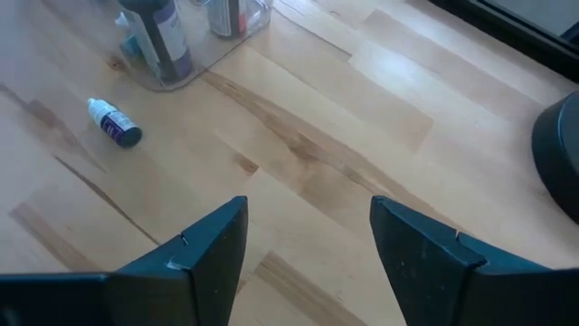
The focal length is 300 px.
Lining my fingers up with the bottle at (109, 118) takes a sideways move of 14.1 centimetres left.
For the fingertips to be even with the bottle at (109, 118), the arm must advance 11.4 centimetres.
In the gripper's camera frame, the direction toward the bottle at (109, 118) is up.
